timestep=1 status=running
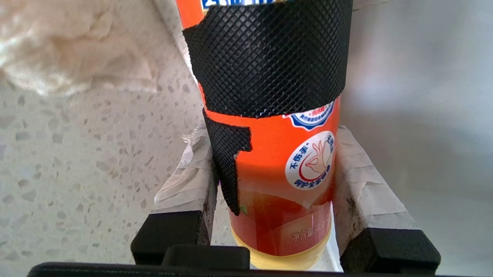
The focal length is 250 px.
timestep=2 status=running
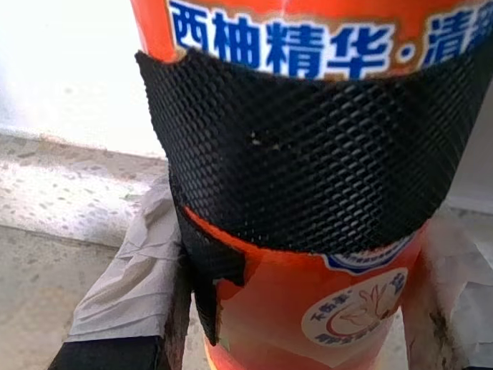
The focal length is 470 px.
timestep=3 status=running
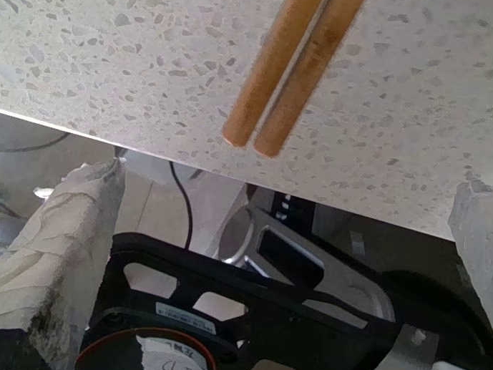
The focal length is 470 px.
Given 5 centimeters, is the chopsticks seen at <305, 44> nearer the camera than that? nope
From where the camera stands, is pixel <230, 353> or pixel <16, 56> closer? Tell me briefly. Pixel <16, 56>, by the look of it.
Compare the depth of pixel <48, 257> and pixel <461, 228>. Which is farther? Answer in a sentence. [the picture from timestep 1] Pixel <461, 228>, it's more distant.
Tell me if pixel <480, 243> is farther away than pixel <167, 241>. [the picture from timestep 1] yep
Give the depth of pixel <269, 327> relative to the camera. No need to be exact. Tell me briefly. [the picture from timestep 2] Estimated at 10 centimeters.
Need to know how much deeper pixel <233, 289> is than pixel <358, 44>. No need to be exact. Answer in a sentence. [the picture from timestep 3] It's 14 centimeters farther away.
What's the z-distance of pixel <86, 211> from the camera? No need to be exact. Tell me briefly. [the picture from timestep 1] 10 centimeters or so.
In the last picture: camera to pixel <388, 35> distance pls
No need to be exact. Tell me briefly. Depth: 14 centimeters.
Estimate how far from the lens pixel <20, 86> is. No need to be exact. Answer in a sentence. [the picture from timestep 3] I'd say 16 centimeters.
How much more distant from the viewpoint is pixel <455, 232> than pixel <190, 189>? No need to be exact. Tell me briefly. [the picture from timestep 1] Looks like 5 centimeters.
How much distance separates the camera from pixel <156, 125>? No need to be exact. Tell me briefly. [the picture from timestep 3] Maybe 17 centimeters.
